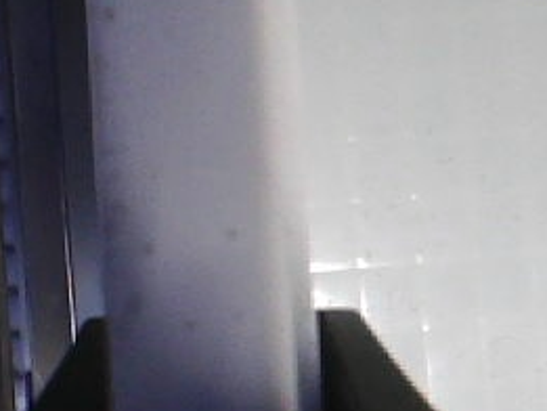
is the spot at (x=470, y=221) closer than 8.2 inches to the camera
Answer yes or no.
No.
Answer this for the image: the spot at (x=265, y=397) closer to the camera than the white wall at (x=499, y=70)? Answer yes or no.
Yes.
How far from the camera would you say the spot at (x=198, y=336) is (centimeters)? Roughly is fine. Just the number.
9
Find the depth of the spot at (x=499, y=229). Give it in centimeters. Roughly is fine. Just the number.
30
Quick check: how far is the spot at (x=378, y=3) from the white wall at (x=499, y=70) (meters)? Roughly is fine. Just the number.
0.04
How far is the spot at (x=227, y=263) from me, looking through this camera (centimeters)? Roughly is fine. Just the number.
9
